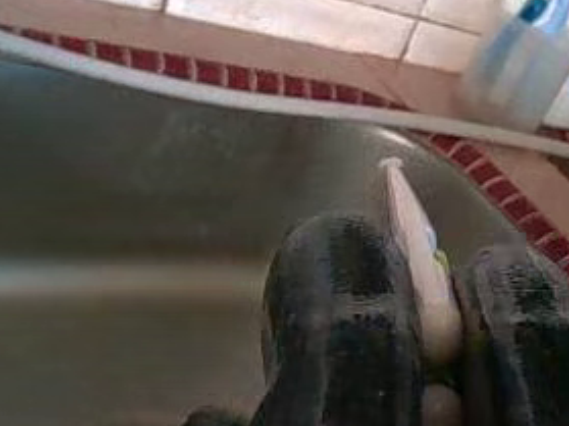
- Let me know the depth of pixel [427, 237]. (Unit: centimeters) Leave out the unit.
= 10.7
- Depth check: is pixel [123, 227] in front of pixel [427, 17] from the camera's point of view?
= Yes
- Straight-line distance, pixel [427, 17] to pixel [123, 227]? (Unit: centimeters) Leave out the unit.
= 28.6
